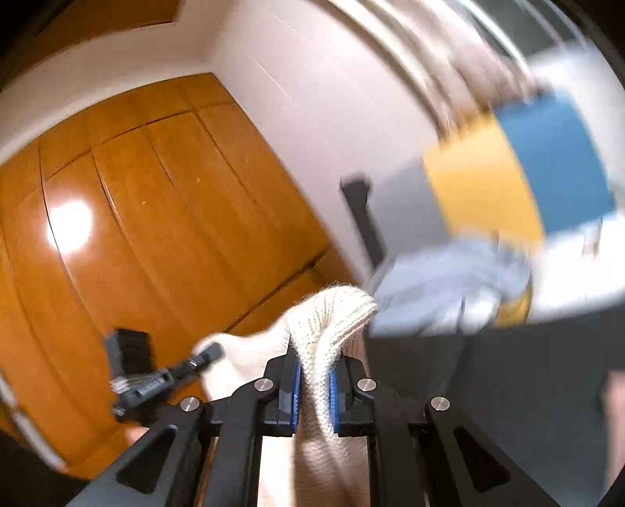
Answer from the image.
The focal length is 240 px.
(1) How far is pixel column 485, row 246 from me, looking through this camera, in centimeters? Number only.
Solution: 71.2
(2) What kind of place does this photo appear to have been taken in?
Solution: It appears to be an indoor room with pale walls.
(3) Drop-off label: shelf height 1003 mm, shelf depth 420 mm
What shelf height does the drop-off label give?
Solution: 1003 mm
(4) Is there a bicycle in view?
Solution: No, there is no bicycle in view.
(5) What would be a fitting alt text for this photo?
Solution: A black two-jawed gripper pinches cream knitted fabric in a room with glossy wood panels.
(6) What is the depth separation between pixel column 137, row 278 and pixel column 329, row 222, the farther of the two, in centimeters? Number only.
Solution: 72.3
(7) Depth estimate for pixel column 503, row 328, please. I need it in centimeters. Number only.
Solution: 36.6
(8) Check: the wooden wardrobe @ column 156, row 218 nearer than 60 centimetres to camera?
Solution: no
